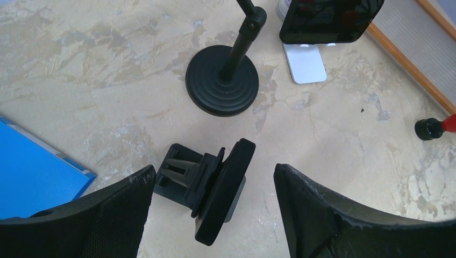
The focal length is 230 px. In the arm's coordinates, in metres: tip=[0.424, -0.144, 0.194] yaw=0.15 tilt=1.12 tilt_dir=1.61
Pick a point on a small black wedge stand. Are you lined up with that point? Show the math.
Small black wedge stand: pixel (180, 173)
Going straight down, the gripper lands at: (219, 170)
Gap right in the picture ≈ -0.023 m
Gap up in the picture ≈ 0.007 m
Picture right, in the arm's axes = (cos(yaw), sin(yaw)) = (cos(0.15), sin(0.15)) = (0.989, 0.149)
Picture up, in the arm's axes = (-sin(yaw), cos(yaw)) = (-0.149, 0.989)
Move = gap right · picture right + gap up · picture up = -0.023 · (0.989, 0.149) + 0.007 · (-0.149, 0.989) = (-0.024, 0.003) m
Goal = tip + move = (0.424, -0.144) + (-0.024, 0.003) = (0.400, -0.141) m
Distance to move = √((-0.024)² + 0.003²) = 0.024 m
Lined up (within 0.02 m)? 0.024 ≥ 0.02, so no
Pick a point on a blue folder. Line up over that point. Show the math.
Blue folder: pixel (31, 172)
Going straight down, the gripper lands at: (219, 170)
Gap right in the picture ≈ -0.186 m
Gap up in the picture ≈ 0.009 m
Picture right, in the arm's axes = (cos(yaw), sin(yaw)) = (cos(0.15), sin(0.15)) = (0.989, 0.149)
Picture up, in the arm's axes = (-sin(yaw), cos(yaw)) = (-0.149, 0.989)
Move = gap right · picture right + gap up · picture up = -0.186 · (0.989, 0.149) + 0.009 · (-0.149, 0.989) = (-0.185, -0.019) m
Goal = tip + move = (0.424, -0.144) + (-0.185, -0.019) = (0.239, -0.163) m
Distance to move = √((-0.185)² + (-0.019)²) = 0.186 m
Already lined up (within 0.02 m)? 0.186 ≥ 0.02, so no
